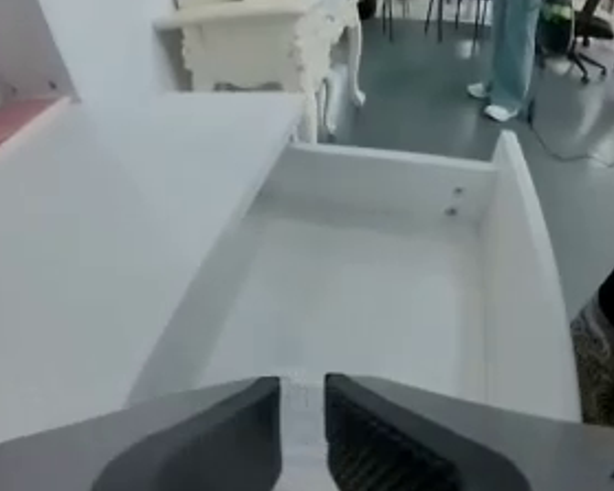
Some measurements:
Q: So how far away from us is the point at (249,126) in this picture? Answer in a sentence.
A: The z-distance from the camera to the point at (249,126) is 12.8in.
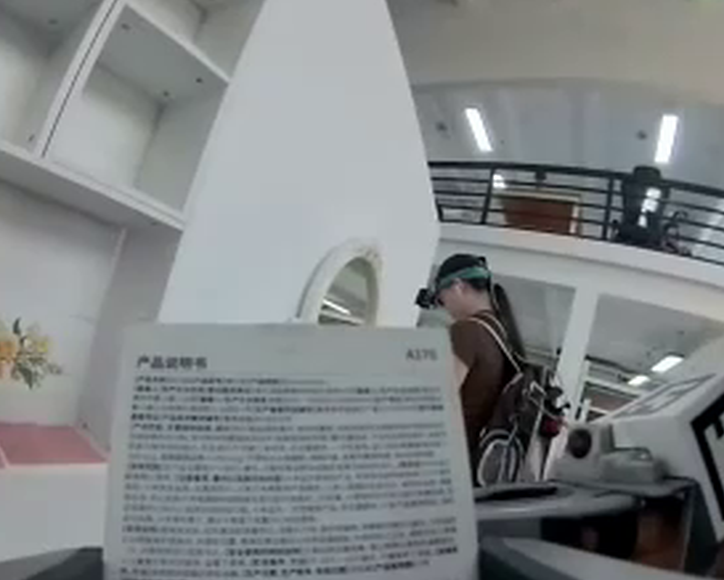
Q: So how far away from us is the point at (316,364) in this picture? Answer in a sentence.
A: The z-distance from the camera to the point at (316,364) is 4.1in.
